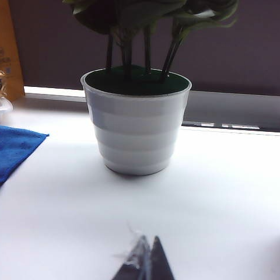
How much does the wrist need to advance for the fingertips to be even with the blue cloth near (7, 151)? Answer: 30.0 cm
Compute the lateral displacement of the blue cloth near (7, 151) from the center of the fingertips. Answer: 26.4 cm to the left
